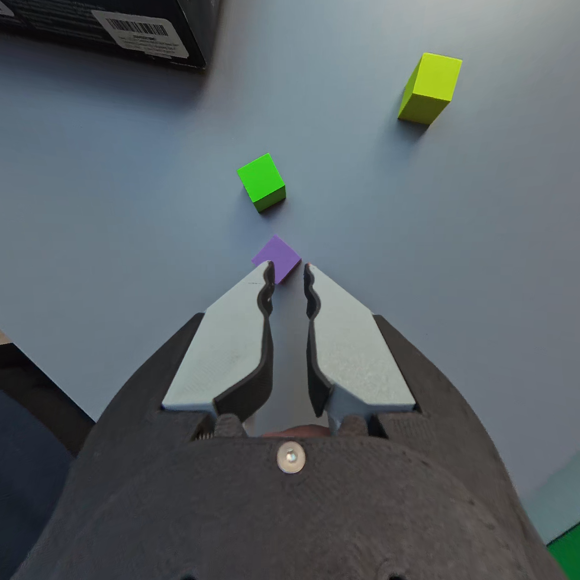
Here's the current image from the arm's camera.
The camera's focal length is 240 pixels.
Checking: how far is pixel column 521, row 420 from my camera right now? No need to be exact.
0.19 metres.

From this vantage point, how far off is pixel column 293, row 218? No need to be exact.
0.19 metres.

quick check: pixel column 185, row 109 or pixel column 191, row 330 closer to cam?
Pixel column 191, row 330.

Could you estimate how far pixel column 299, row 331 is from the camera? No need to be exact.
0.19 metres.

